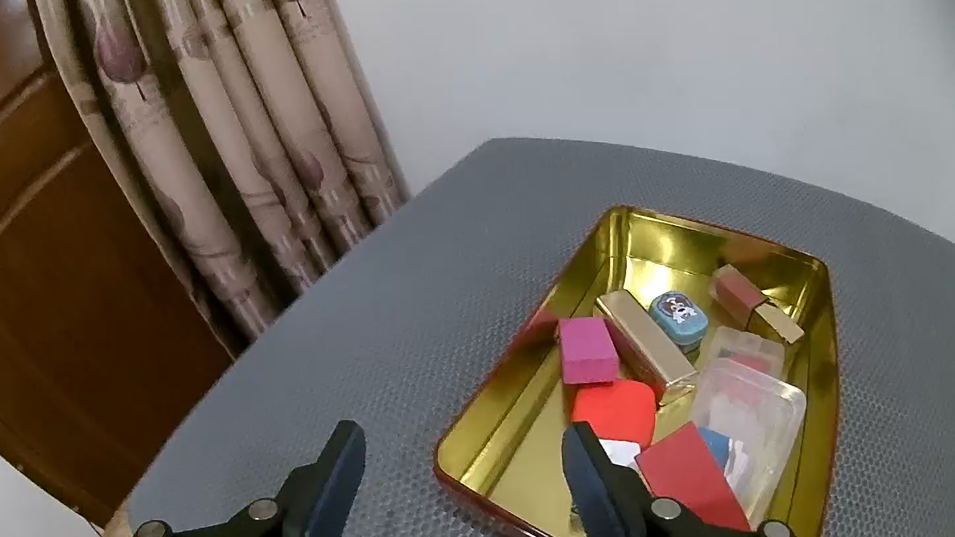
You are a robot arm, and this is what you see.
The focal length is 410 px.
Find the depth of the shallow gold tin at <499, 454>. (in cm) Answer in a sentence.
The shallow gold tin at <499, 454> is at a depth of 21.8 cm.
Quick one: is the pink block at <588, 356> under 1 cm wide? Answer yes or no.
No
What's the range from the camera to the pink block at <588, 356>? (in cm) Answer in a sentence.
Looking through the camera, the pink block at <588, 356> is about 21.2 cm away.
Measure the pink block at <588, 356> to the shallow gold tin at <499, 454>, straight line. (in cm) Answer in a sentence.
The real-world distance between the pink block at <588, 356> and the shallow gold tin at <499, 454> is approximately 7.3 cm.
